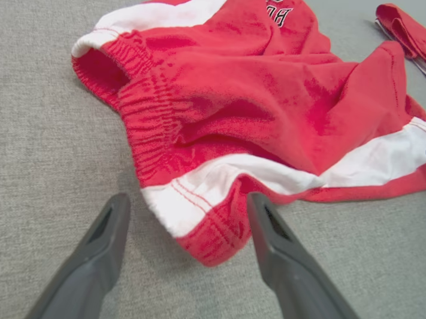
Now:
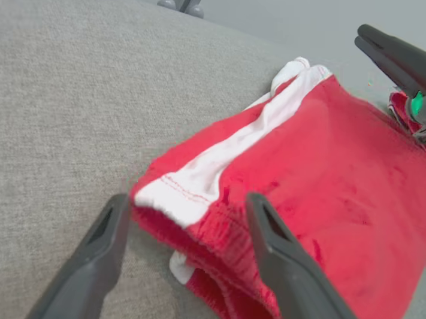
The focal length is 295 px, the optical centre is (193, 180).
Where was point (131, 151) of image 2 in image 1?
[80, 7]
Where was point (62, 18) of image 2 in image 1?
out of view
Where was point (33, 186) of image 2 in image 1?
[3, 14]
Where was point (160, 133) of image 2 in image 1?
[107, 2]
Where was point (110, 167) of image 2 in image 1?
[61, 12]
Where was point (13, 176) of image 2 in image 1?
out of view
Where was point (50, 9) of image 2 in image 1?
out of view
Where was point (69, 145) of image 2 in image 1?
[33, 0]
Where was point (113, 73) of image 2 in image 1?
out of view
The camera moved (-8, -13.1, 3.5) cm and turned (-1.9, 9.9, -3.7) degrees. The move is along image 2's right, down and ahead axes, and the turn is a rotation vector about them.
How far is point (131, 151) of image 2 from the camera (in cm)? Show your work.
In image 1: (80, 7)
Lens distortion: small
Without the rotation = (80, 7) rotated by (1.9, -9.9, 3.7) degrees = (27, -32)
Disparity in y = -32 - 151 = -183 px
Pixels from centre = -32 - 180 = -212 px
Depth = (focal length * move down - pixels from centre * move ahead) / disparity = (295 * (-13.1) - (-212) * 3.5) / (-183) = (-3864.5 - (-742)) / (-183) = -3122.5 / (-183) = 17.1 cm
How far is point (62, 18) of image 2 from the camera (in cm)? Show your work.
In image 1: out of view, so can't triangulate
Depth: about 20.5 cm
